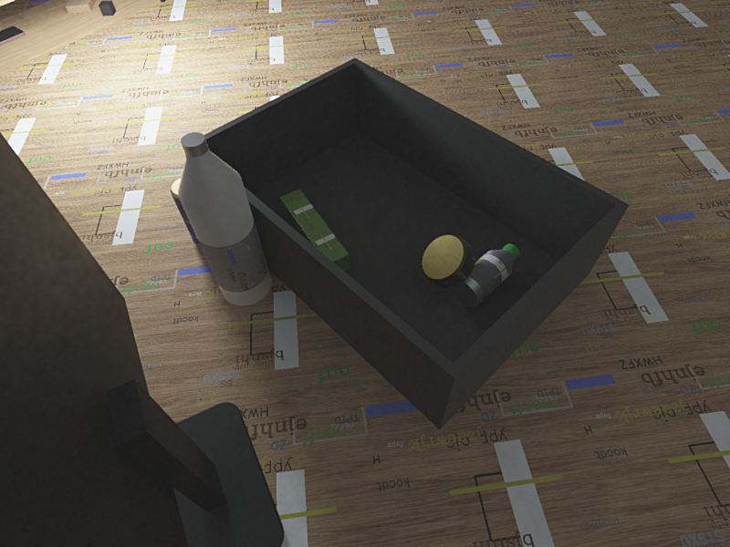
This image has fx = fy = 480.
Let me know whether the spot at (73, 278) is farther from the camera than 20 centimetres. yes
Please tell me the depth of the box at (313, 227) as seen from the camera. about 86.8 centimetres
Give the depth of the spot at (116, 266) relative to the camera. about 87.8 centimetres
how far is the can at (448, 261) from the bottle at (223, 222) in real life about 34.8 centimetres
